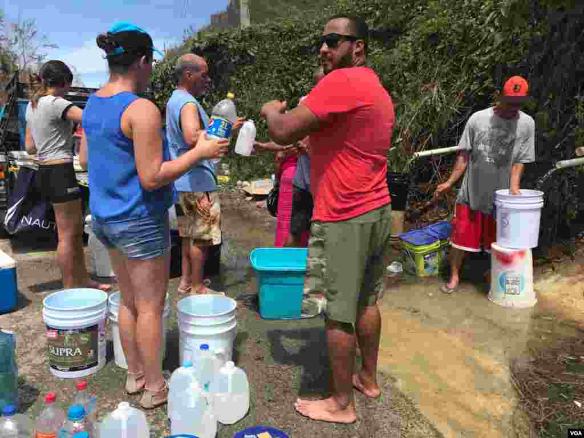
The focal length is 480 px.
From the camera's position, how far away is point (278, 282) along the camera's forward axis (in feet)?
13.3

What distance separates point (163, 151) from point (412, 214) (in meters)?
4.86

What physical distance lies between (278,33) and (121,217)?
9.34 metres

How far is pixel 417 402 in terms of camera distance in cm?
305

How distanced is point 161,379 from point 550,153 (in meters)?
4.55

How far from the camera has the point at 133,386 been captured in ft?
9.87

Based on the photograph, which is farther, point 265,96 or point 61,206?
point 265,96

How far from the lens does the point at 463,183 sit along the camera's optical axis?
504 cm

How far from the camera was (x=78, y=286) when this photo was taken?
4594 mm

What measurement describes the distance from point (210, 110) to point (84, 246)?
6.02 meters

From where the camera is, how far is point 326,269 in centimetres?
260

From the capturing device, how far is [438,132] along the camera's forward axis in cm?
675

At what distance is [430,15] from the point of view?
7.59m

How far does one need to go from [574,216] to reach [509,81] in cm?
170

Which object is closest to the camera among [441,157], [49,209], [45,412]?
[45,412]

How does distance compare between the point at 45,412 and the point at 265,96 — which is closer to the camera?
the point at 45,412

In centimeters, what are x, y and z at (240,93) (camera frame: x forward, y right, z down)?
(1112, -117, -289)

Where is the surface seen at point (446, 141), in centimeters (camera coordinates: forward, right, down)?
(689, 220, -111)

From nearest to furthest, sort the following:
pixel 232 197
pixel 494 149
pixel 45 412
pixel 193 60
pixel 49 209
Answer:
pixel 45 412, pixel 193 60, pixel 494 149, pixel 49 209, pixel 232 197

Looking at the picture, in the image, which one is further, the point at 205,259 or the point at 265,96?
the point at 265,96

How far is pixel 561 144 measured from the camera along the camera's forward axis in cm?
514

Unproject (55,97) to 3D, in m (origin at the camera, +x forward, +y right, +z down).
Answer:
(4.01, -1.96, -1.01)

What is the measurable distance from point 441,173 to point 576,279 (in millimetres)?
2457
